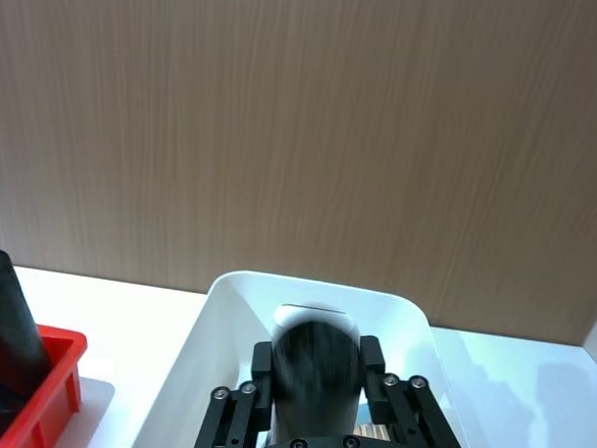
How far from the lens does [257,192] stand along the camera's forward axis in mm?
466

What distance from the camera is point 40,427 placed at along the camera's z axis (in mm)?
286

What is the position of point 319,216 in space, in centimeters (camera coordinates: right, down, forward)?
(2.6, -0.8, 47.5)

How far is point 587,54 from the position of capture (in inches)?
14.92

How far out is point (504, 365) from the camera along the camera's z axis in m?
0.482

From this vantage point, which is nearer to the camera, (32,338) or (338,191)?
(32,338)

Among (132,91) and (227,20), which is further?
(132,91)

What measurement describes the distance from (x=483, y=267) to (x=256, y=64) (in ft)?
1.165

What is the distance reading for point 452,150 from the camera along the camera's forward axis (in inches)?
16.92

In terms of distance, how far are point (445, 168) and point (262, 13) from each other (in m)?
0.247

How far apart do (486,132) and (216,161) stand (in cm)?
29.2

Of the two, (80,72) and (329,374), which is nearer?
(329,374)

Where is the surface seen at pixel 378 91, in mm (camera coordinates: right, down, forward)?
(82, -136, 409)

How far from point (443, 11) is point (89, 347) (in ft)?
1.602

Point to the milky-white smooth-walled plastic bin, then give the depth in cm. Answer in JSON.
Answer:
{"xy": [229, 320], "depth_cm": 38.4}

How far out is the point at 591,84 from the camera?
1.279 feet

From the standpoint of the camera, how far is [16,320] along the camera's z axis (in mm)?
274

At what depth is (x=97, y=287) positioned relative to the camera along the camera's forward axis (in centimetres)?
51.4
